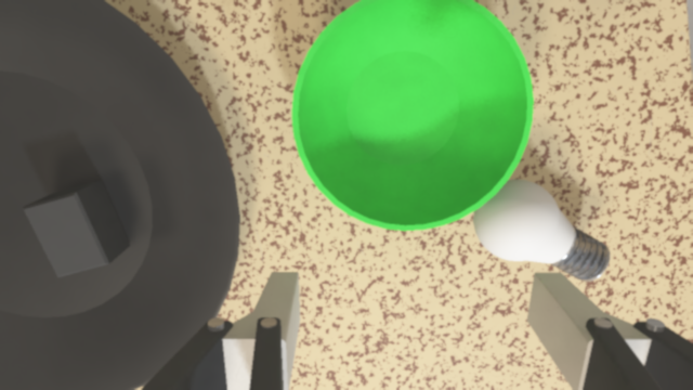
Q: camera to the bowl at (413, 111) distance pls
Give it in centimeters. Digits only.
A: 25.7
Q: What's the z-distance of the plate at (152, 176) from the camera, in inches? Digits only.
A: 10.4
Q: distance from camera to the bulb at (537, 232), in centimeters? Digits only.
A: 23.4
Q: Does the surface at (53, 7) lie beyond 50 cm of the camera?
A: No
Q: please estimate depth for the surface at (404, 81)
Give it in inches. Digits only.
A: 9.9
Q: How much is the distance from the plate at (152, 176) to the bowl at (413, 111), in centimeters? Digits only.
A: 15.6
